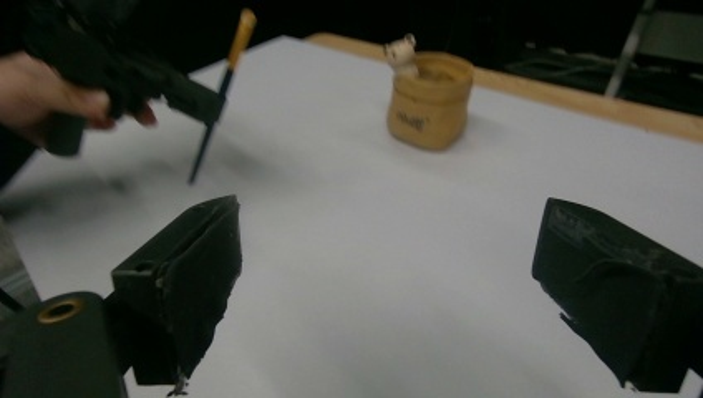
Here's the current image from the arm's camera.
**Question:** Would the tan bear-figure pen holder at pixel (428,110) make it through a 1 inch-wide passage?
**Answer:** nope

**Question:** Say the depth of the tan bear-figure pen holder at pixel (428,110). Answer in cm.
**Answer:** 34.7 centimetres or so.

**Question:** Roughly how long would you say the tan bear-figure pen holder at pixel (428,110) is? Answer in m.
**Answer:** My estimate is 0.102 metres.

